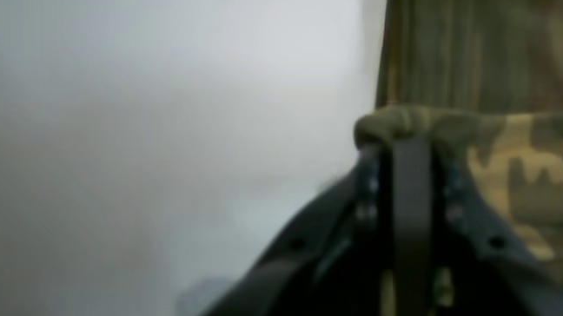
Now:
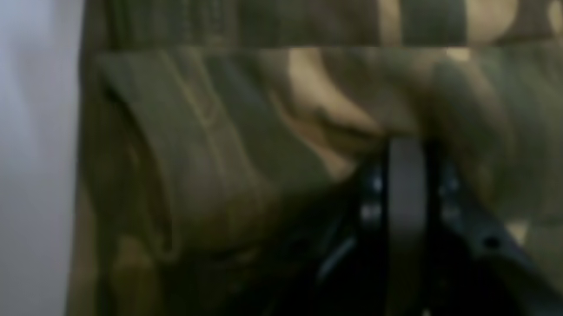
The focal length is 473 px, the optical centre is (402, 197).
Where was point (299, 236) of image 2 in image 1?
on the gripper
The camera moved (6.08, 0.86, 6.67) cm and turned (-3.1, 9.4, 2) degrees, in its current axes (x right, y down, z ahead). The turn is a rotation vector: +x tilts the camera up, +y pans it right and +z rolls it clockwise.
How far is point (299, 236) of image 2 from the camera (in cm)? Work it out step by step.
In image 1: it moves with the camera, so can't triangulate
Depth ~ 8.8 cm
